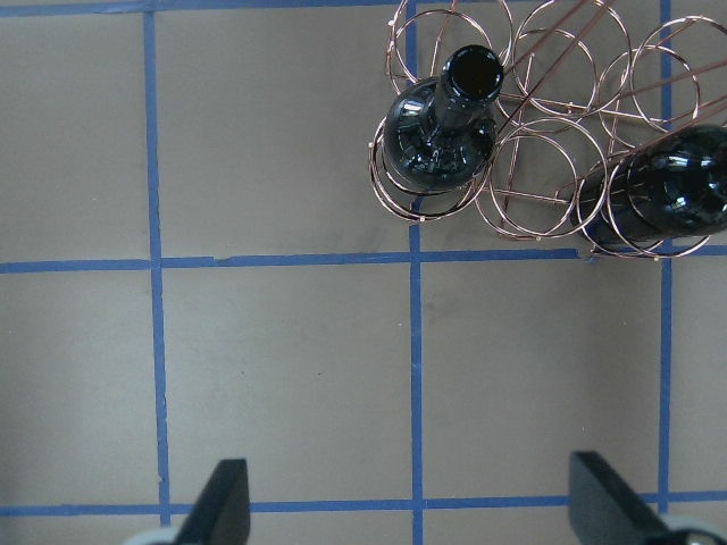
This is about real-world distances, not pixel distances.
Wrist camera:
Please determine how far apart pixel (237, 363) and pixel (550, 412) are. -> Pixel (550, 412) lies at a distance from pixel (237, 363) of about 11.9 inches.
does pixel (550, 412) sit further than 9.6 inches away from the lens
Return a boolean. -> true
Pixel (199, 97) from pixel (516, 386), distance? -> Between pixel (199, 97) and pixel (516, 386), the distance is 15.8 inches.
Check: pixel (237, 363) nearer than 10 inches to camera? Return a boolean. -> false
Need depth of pixel (300, 262) from the camera. -> The estimated depth of pixel (300, 262) from the camera is 19.4 inches.
What depth would a depth sensor at the camera report for pixel (199, 97)? -> The camera's distance to pixel (199, 97) comes out to 19.1 inches.
